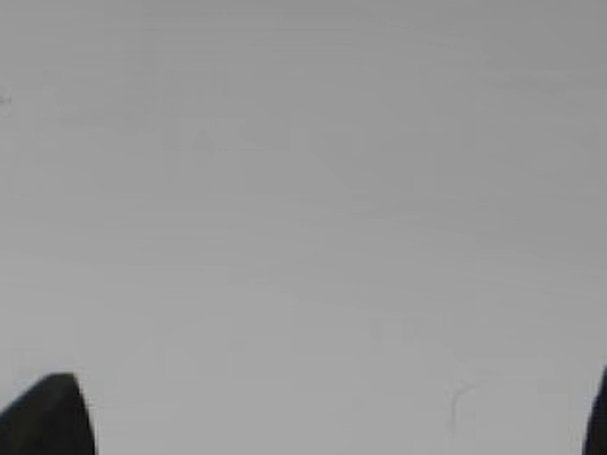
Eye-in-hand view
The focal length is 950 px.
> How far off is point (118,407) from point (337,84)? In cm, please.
19.7
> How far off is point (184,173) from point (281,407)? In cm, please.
12.5
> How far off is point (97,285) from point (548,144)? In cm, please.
21.8
